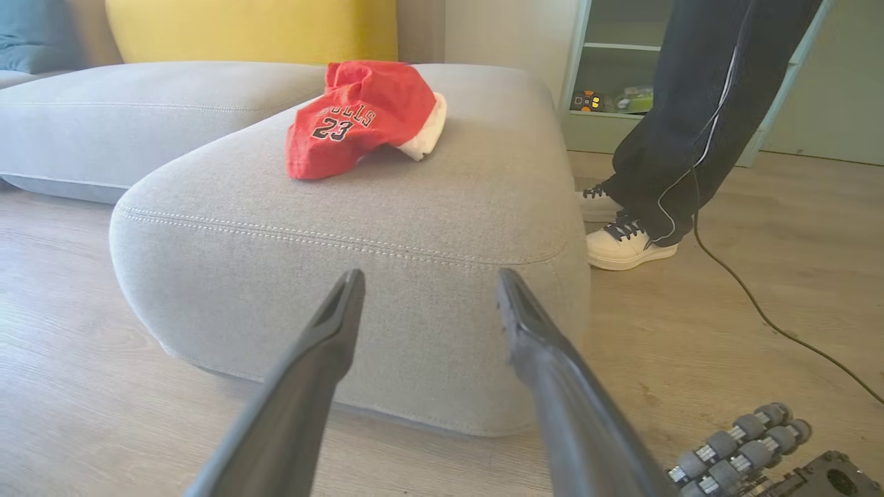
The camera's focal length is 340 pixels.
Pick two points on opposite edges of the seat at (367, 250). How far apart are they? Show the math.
Real size ≈ 53.0 cm
Opposite edges: (110, 250), (585, 250)
Size in the image = 585 - 110 = 475 px
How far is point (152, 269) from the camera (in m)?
0.37
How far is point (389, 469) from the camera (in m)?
0.46
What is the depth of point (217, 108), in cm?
73.7
